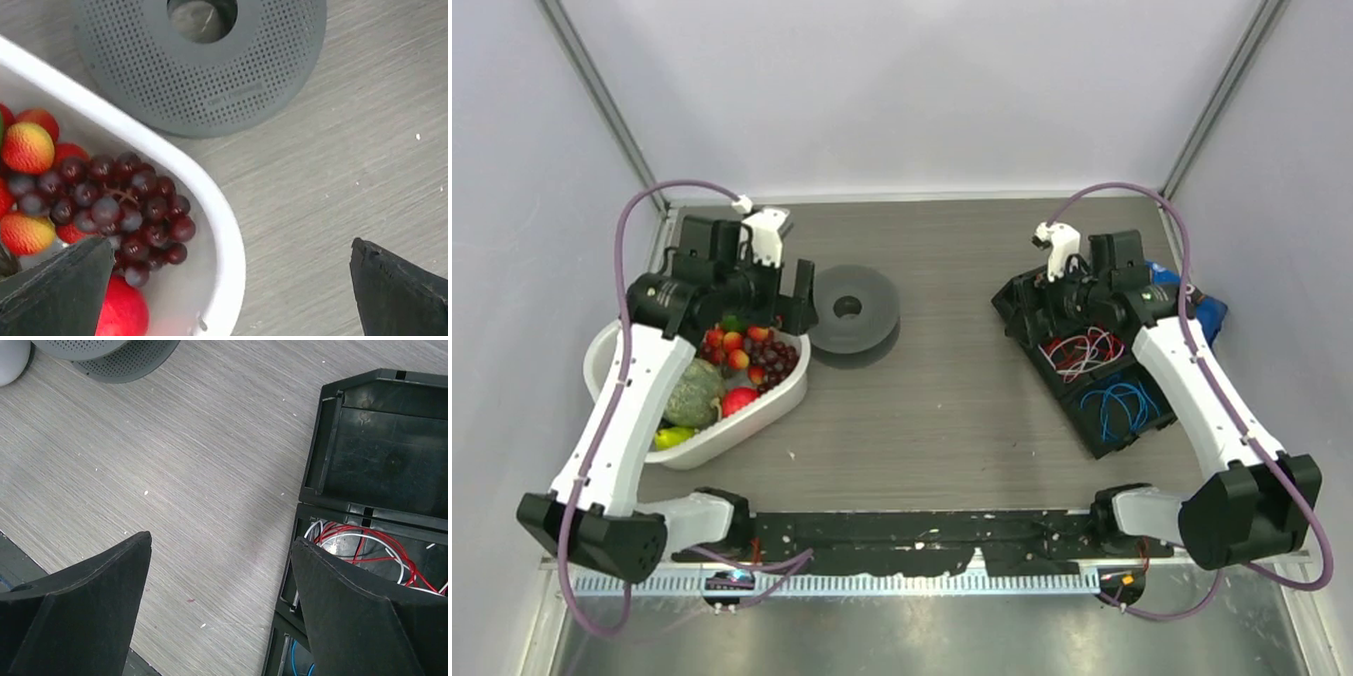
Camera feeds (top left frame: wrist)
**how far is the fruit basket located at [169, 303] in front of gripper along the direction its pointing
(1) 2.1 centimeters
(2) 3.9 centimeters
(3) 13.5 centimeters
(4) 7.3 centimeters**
4

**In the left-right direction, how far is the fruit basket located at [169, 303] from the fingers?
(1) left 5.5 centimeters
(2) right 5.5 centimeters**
1

